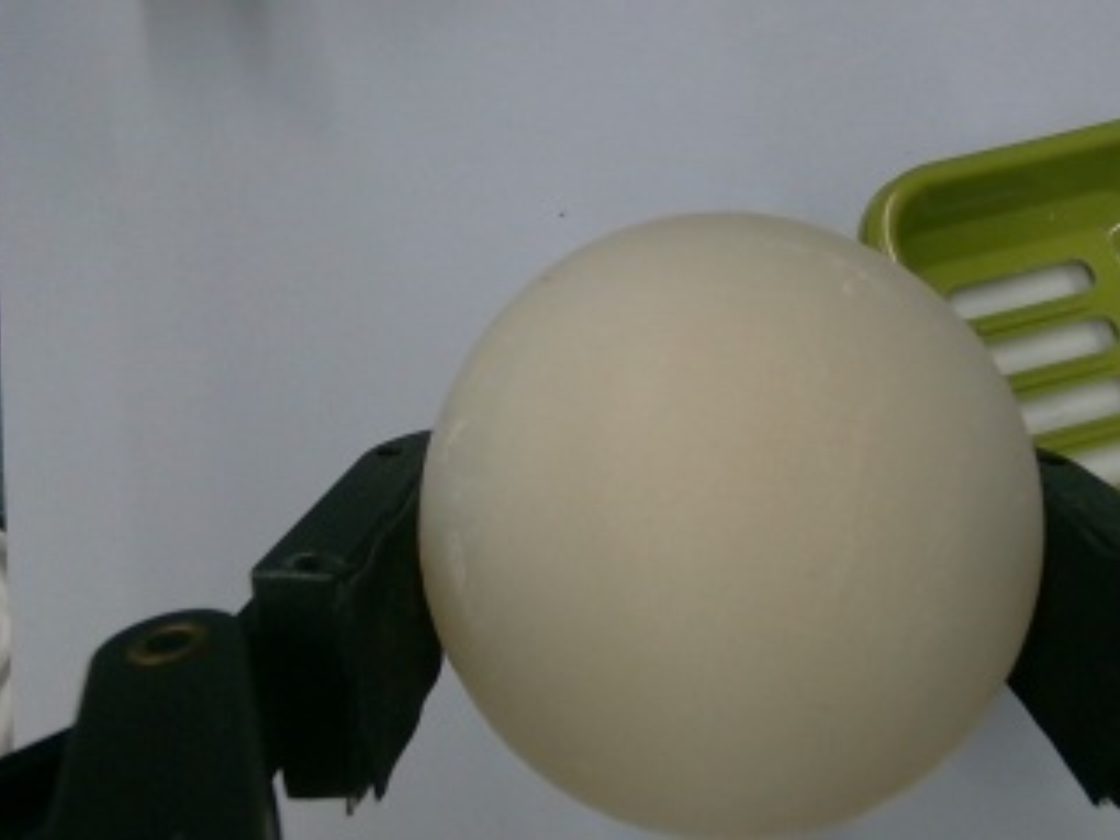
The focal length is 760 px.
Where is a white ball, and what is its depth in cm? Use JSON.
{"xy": [733, 484], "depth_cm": 6.7}
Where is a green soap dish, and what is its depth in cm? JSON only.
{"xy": [1083, 239], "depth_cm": 21.2}
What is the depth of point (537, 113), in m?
0.24
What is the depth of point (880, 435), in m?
0.07
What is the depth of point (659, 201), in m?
0.23
